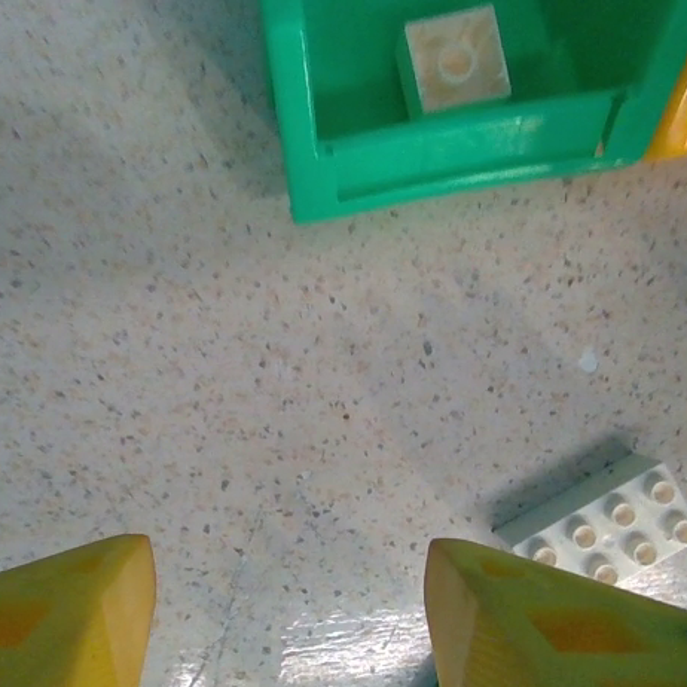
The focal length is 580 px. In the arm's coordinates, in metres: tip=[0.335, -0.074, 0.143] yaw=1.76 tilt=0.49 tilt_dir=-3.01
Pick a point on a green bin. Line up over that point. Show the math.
Green bin: pixel (594, 66)
Where the gripper would land: (280, 449)
Offset right in the picture ≈ 0.106 m
Offset up in the picture ≈ 0.135 m
Picture right, in the arm's axes = (cos(yaw), sin(yaw)) = (cos(1.76), sin(1.76)) = (-0.188, 0.982)
Picture up, in the arm's axes = (-sin(yaw), cos(yaw)) = (-0.982, -0.188)
Move = offset right × picture right + offset up × picture up = 0.106 × (-0.188, 0.982) + 0.135 × (-0.982, -0.188) = (-0.152, 0.079) m
Target = tip + move = (0.335, -0.074) + (-0.152, 0.079) = (0.183, 0.005) m
Length of the move = √((-0.152)² + 0.079²) = 0.171 m
Already lined up (within 0.02 m)? 0.171 ≥ 0.02, so no
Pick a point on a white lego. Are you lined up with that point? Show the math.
White lego: pixel (626, 519)
Where the gripper would land: (280, 449)
Offset right in the picture ≈ 0.123 m
Offset up in the picture ≈ -0.022 m
Picture right, in the arm's axes = (cos(yaw), sin(yaw)) = (cos(1.76), sin(1.76)) = (-0.188, 0.982)
Picture up, in the arm's axes = (-sin(yaw), cos(yaw)) = (-0.982, -0.188)
Move = offset right × picture right + offset up × picture up = 0.123 × (-0.188, 0.982) + (-0.022) × (-0.982, -0.188) = (-0.002, 0.125) m
Target = tip + move = (0.335, -0.074) + (-0.002, 0.125) = (0.333, 0.051) m
Length of the move = √((-0.002)² + 0.125²) = 0.125 m
Lined up (within 0.02 m)? 0.125 ≥ 0.02, so no
